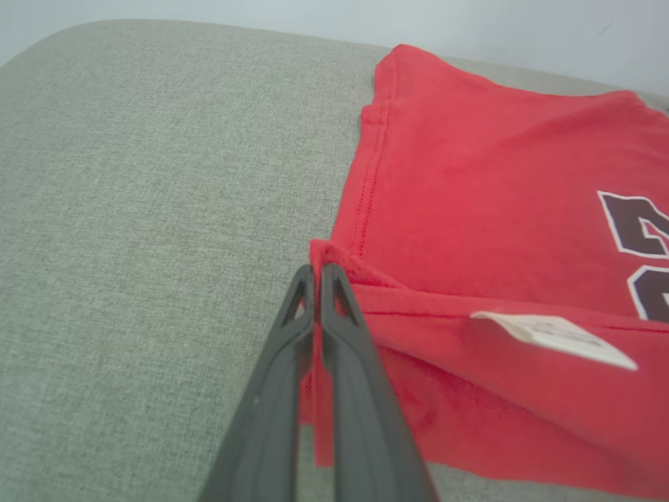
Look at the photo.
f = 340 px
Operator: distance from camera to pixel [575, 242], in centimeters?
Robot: 18.1
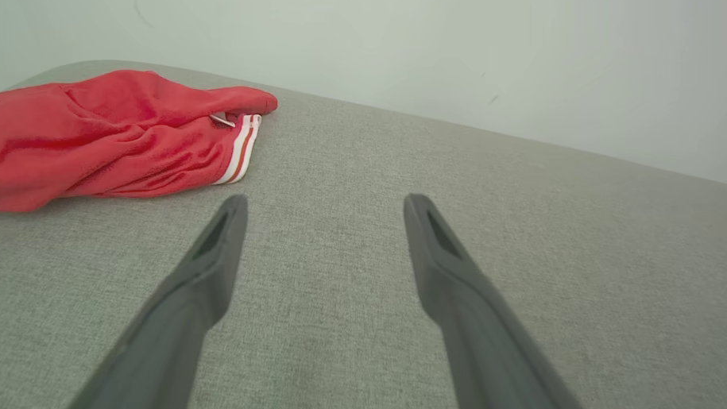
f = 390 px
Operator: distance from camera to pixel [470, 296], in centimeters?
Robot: 7.8
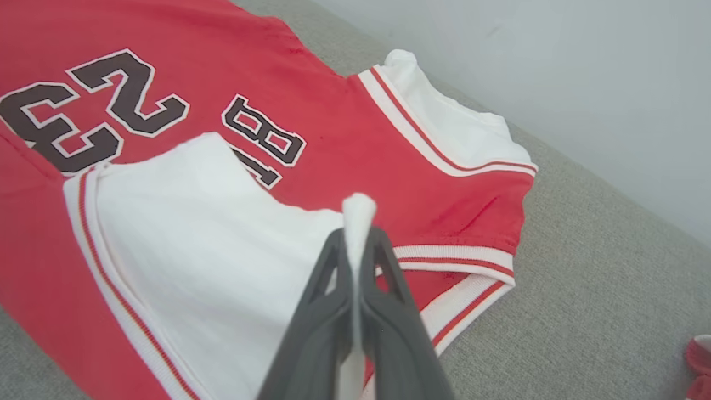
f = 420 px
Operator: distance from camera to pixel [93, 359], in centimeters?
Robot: 17.2
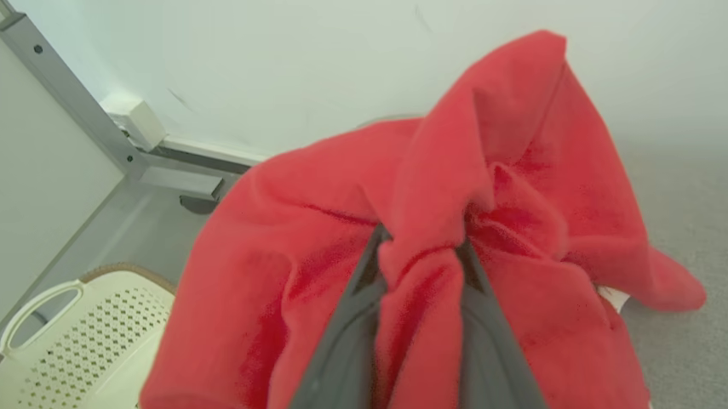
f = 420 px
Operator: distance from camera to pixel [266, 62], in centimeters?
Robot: 61.9
